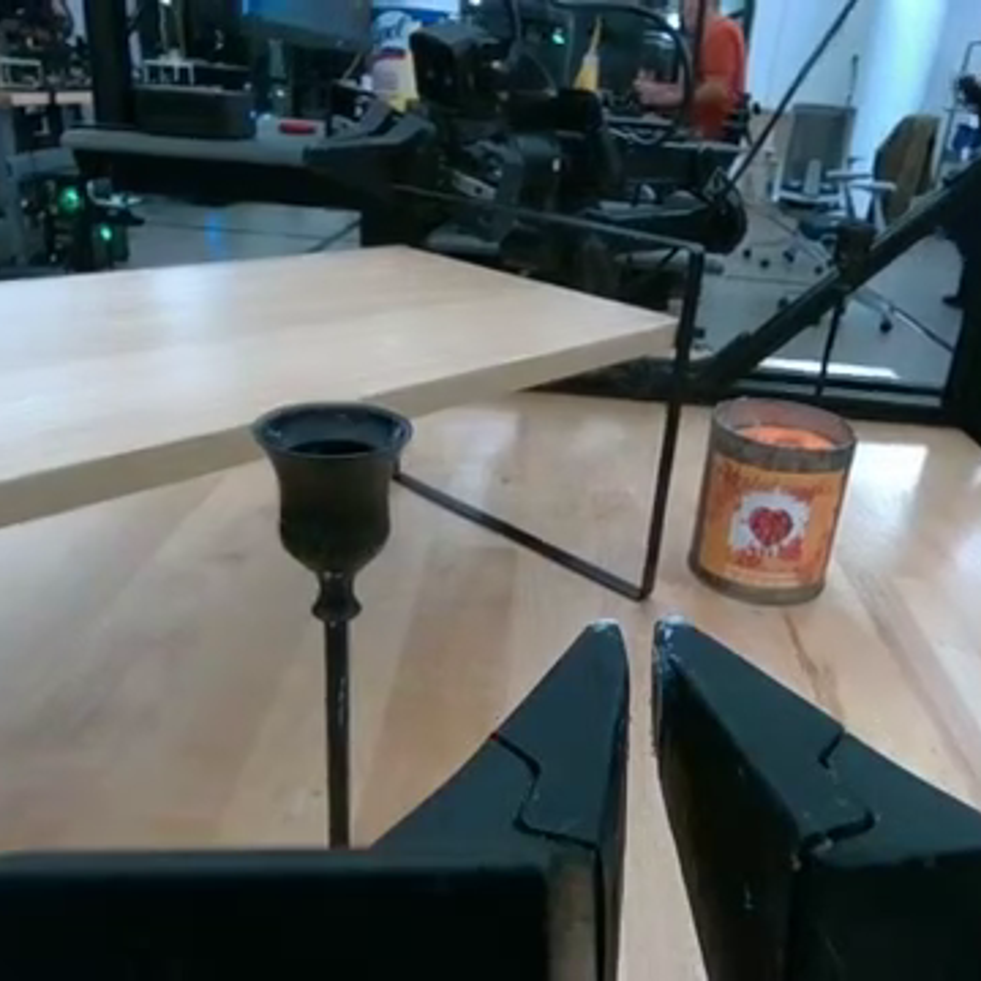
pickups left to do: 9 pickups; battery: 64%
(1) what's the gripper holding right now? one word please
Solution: nothing
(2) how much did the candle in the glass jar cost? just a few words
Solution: can't tell from the photo
(3) If I'm looking through this camera, how far away is the holder at 333,519, in inches? Reply in plain English.
Solution: That's 7 inches.
(4) With respect to the gripper, is the holder at 333,519 located on the left or on the right? Reply in plain English.
Solution: For the holder at 333,519, it's left.
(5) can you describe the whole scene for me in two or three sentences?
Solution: a dark gripper is reaching over a light wooden table that has a tall, thin metal stand with a cup-shaped top, a thin dark metal frame, and an orange candle in a glass jar. a pale wooden board sits raised above the table on the left. behind it is a cluttered workspace with dark equipment, office chairs and someone in an orange-red top.
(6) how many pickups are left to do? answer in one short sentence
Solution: there are 9 pickups left to do.
